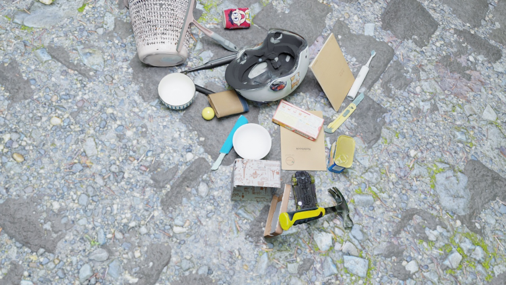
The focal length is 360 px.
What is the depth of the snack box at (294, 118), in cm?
118.0
